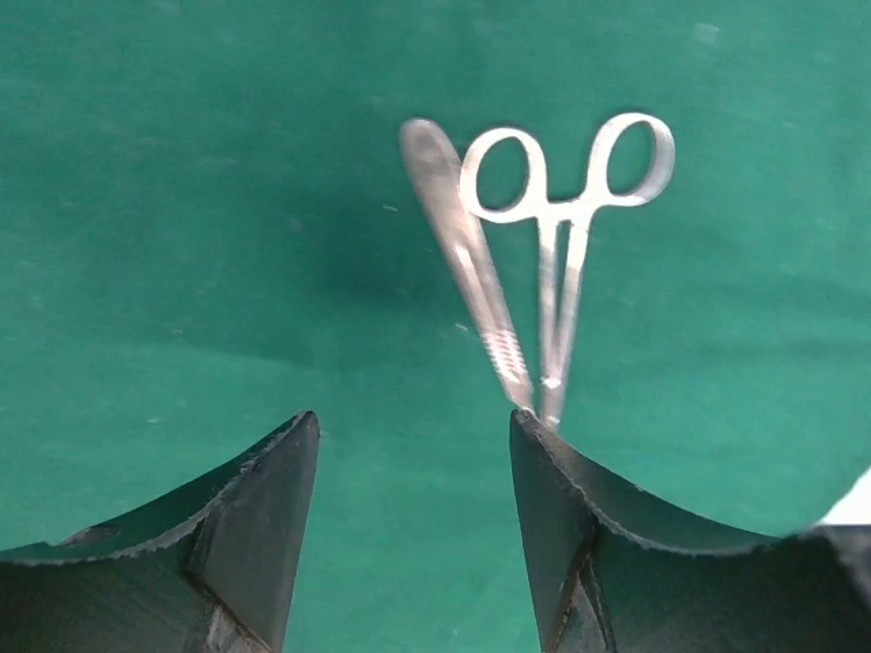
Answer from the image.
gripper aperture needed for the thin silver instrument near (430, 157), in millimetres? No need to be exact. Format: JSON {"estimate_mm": 12}
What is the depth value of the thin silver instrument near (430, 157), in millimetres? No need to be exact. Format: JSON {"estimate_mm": 135}
